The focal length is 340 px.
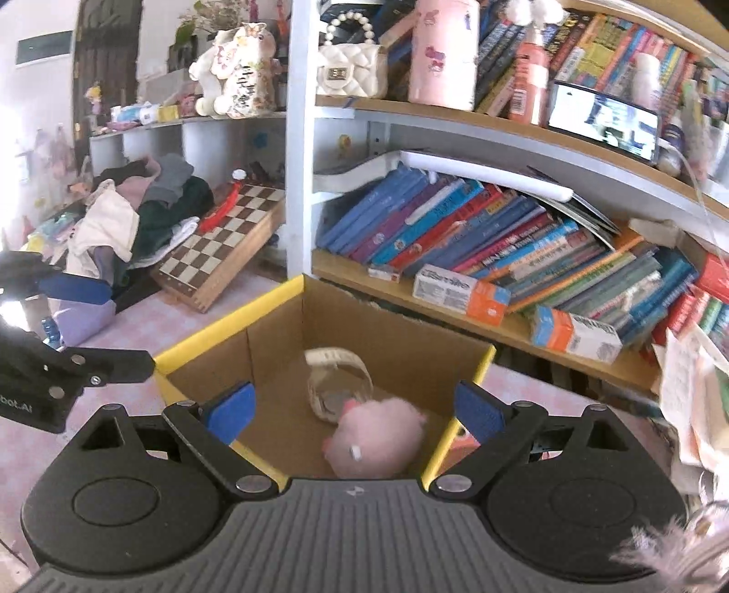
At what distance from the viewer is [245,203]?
1.987 feet

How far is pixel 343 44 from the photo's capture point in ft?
1.292

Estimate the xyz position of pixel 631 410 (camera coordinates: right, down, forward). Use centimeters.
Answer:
(44.9, 17.2, 39.3)

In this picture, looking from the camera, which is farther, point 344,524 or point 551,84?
point 551,84

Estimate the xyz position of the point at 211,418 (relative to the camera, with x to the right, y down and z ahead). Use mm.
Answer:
(-45, 36, 97)

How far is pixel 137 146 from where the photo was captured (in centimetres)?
86.3

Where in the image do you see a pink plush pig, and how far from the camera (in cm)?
[378, 438], 26.2 cm

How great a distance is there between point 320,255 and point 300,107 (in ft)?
0.921

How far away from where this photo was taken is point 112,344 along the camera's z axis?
16.90 inches

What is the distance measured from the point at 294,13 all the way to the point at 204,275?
442 mm

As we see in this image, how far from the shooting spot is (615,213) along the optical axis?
1.530 ft

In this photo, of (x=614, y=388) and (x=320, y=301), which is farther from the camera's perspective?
(x=614, y=388)

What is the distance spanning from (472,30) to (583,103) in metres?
0.163

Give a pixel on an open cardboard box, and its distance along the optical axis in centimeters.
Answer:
[218,332], 31.2 centimeters

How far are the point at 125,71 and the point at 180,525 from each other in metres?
1.855

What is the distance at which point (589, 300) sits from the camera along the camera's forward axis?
16.99 inches

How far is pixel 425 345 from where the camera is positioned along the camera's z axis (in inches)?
13.53

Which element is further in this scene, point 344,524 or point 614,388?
point 614,388

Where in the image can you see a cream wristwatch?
(336, 379)

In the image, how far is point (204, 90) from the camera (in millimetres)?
455
